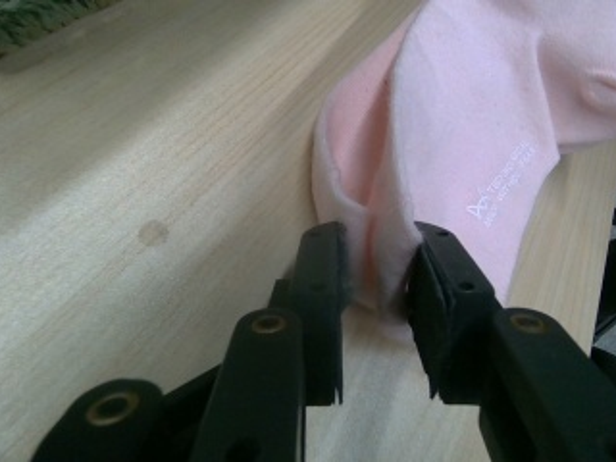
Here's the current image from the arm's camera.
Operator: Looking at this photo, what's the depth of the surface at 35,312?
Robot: 8.2 centimetres
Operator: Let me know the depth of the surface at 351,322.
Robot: 10.3 centimetres
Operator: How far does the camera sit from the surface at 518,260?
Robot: 15.5 centimetres
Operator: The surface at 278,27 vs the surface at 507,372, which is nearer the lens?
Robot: The surface at 507,372
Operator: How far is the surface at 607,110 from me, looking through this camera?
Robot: 15.0 centimetres
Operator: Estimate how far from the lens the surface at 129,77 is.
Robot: 10.5 centimetres
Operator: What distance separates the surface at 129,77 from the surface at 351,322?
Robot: 8.1 centimetres
